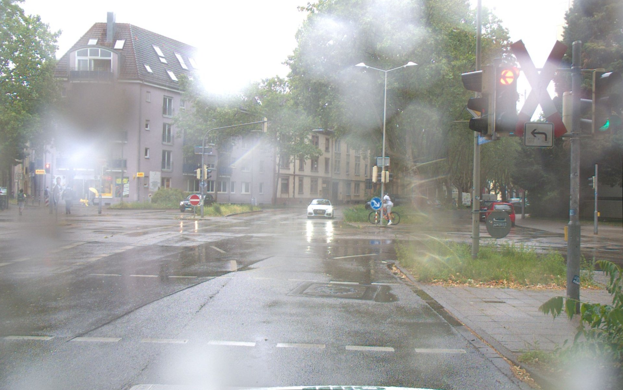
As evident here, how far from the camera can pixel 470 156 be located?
7340 mm

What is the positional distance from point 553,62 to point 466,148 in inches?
61.1

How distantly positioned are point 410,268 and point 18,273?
23.8ft

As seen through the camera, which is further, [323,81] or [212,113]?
[212,113]

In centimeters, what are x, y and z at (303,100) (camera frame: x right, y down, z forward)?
(-83, -572, 3442)

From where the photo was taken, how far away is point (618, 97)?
6765 mm

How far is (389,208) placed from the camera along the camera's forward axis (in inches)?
1193

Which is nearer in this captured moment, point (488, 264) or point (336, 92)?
point (488, 264)

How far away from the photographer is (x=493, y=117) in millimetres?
7172

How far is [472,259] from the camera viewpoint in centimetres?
1120

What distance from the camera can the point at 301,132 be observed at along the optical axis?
212 feet

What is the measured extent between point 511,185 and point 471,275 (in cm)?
279

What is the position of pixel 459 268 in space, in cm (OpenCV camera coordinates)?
(267, 137, 979)

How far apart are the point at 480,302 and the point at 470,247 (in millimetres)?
4559

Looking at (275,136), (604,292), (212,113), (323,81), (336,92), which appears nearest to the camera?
(604,292)

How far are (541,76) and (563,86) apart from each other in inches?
1252

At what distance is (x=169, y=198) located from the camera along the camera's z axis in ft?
160

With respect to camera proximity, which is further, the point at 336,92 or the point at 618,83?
the point at 336,92

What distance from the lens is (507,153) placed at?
7.13 metres

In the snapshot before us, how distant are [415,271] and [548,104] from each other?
422 centimetres

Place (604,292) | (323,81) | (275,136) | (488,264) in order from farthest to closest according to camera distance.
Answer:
(275,136) > (323,81) > (488,264) > (604,292)

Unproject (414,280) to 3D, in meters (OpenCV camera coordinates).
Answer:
(1.76, 1.52, 9.37)

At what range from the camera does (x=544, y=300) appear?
24.3ft
